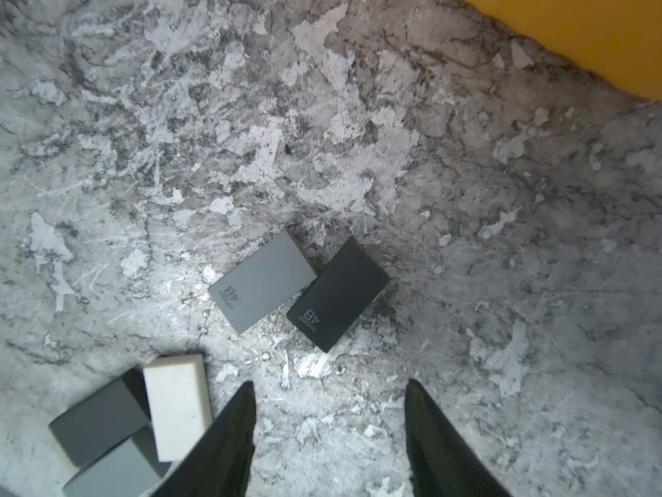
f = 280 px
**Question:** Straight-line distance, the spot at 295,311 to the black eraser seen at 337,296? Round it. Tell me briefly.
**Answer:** Estimated: 2 cm.

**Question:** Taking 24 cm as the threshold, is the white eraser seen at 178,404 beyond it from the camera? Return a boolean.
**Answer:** false

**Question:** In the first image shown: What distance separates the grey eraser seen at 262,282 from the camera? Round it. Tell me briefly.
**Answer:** 13 cm from the camera.

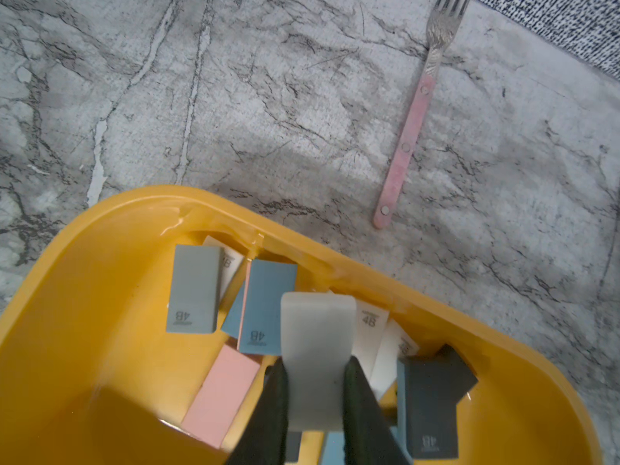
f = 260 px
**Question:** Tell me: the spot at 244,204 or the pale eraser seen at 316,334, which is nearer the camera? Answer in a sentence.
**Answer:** It's the pale eraser seen at 316,334.

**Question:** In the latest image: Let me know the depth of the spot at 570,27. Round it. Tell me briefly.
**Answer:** About 20 cm.

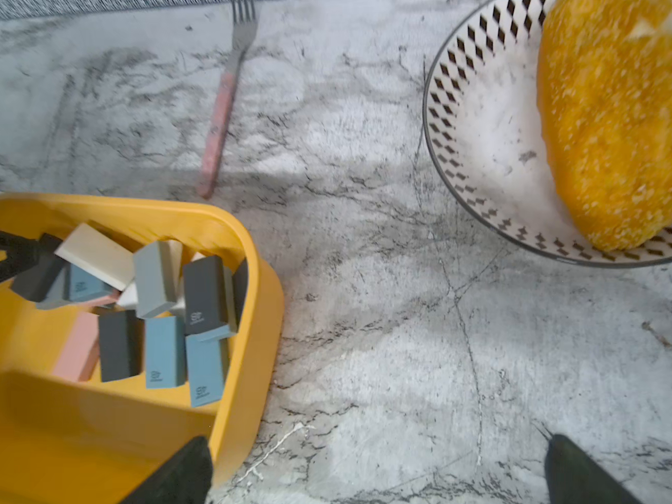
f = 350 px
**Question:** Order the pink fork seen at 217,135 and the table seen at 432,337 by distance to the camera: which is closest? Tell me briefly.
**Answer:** Closer: the table

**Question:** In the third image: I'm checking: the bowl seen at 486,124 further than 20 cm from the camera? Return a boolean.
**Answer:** true

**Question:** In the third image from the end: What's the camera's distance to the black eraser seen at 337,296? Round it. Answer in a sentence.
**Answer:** It's about 13 cm away.

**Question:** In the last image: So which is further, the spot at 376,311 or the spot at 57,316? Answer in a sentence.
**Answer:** The spot at 57,316 is farther.

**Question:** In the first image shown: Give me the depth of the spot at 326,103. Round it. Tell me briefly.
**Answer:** Somewhere near 13 cm.

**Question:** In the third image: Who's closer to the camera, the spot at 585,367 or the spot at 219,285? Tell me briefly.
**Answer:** The spot at 585,367, by the look of it.

